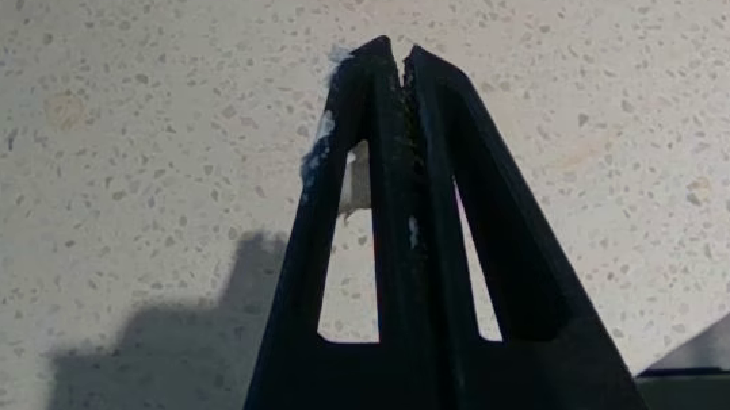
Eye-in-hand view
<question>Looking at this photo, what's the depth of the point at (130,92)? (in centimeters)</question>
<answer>The depth is 32.4 cm.</answer>
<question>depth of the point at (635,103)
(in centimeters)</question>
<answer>Maybe 33.0 cm.</answer>
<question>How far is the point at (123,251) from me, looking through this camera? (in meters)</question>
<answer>About 0.310 m.</answer>
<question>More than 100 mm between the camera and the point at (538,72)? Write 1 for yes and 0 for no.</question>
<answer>1</answer>
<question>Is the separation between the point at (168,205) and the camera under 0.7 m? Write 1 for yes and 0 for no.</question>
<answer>1</answer>
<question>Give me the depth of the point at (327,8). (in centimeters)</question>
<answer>33.5 cm, roughly.</answer>
